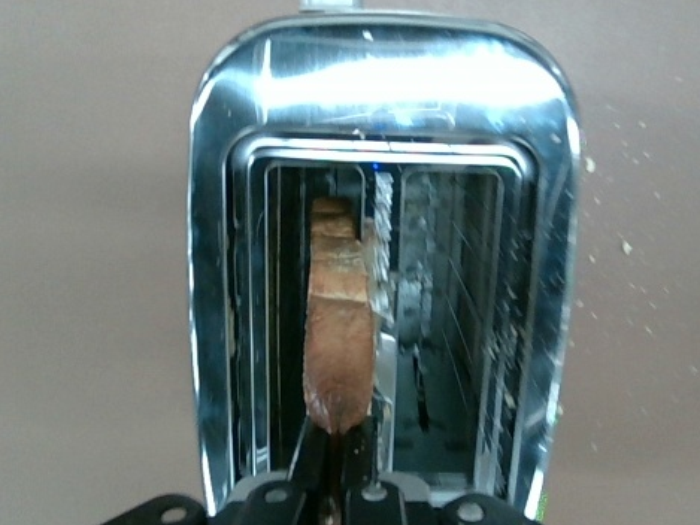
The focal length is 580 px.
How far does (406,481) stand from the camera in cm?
14.8

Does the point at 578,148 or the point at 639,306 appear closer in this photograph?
the point at 578,148

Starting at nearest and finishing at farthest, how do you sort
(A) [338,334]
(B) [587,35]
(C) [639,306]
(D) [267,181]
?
1. (A) [338,334]
2. (D) [267,181]
3. (B) [587,35]
4. (C) [639,306]

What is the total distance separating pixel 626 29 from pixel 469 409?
270mm

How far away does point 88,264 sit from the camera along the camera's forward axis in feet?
1.385

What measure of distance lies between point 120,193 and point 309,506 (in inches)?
13.08

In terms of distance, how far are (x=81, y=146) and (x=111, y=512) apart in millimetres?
290

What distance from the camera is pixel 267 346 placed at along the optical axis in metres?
0.235

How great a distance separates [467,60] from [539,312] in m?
0.100

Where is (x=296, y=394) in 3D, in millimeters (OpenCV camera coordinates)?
(-23, 56, 250)

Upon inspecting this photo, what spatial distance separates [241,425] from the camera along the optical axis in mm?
241

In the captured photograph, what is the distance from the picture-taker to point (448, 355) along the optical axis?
0.944 ft

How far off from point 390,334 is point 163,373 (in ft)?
0.879

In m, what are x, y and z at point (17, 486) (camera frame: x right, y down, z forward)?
(-0.263, 0.177, 0.476)

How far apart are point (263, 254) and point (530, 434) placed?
0.133 m

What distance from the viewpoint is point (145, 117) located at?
0.391 metres

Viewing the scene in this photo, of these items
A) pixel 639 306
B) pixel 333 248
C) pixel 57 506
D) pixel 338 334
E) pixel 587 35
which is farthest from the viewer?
pixel 57 506

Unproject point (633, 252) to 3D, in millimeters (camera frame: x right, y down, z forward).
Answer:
(200, -7, 399)

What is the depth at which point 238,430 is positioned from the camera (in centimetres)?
24.1

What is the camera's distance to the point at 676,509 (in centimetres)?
45.2

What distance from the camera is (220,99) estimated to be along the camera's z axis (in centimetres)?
20.7

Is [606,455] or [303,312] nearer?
[303,312]
